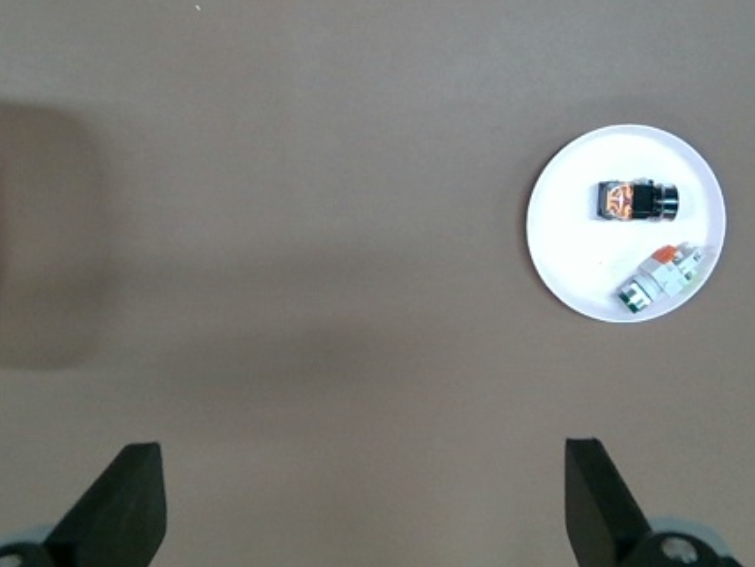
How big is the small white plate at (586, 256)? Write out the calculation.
True span ≈ 18.6 cm
Opposite edges: (527, 223), (724, 223)
Apparent span = 724 - 527 = 197 px
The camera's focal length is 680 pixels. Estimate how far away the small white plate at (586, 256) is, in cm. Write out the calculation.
Distance = focal length · true span / apparent span = 680 · 18.6 / 197 = 64.2 cm
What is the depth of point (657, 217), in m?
0.623
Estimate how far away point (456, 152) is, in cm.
64.2
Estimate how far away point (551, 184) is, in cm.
63.7
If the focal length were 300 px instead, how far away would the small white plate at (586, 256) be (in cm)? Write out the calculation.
Distance = focal length · true span / apparent span = 300 · 18.6 / 197 = 28.3 cm
